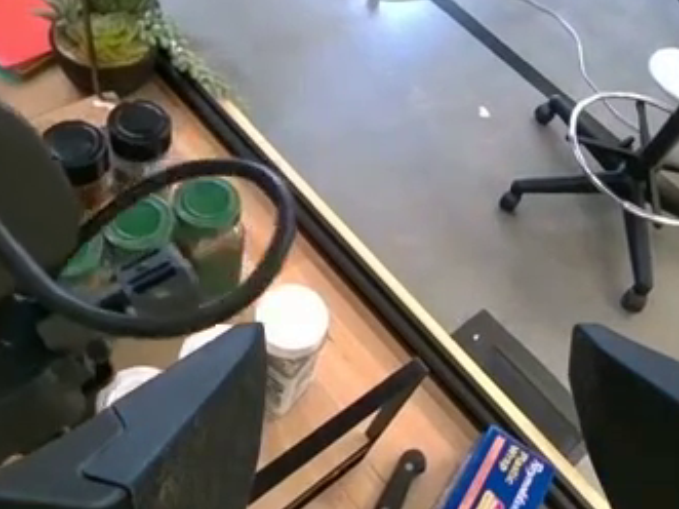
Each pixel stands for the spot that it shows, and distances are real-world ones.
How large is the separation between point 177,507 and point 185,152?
2.035 ft

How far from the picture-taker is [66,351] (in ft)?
0.819

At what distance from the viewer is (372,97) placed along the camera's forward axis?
76.16 inches

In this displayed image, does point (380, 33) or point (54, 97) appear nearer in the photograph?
point (54, 97)

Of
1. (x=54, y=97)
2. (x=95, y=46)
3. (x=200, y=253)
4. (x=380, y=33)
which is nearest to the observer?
(x=200, y=253)

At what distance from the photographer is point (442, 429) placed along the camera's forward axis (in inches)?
21.49

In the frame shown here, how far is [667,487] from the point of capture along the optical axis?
7.8 centimetres

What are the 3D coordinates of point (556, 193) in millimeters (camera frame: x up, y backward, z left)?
(169, -1830, -607)

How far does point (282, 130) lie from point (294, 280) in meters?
1.258

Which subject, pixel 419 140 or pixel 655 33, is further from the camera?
pixel 655 33

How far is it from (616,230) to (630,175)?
0.156 metres

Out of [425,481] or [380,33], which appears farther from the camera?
[380,33]

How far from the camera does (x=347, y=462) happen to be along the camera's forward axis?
49.0cm

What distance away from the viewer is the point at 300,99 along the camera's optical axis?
1.882 m

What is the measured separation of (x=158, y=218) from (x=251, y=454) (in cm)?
35.2

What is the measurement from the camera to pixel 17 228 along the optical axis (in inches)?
8.59

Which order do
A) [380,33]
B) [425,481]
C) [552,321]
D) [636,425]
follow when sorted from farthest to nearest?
[380,33]
[552,321]
[425,481]
[636,425]

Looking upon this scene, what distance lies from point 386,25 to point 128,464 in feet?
7.296

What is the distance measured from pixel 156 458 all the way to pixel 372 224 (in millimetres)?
1604

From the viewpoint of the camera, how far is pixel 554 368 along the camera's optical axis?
4.979 ft

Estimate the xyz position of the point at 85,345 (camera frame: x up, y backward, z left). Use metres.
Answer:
(-0.035, -0.256, 0.096)

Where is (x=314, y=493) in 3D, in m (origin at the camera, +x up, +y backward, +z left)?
(-0.175, -0.492, 0.018)

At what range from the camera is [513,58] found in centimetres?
215.5
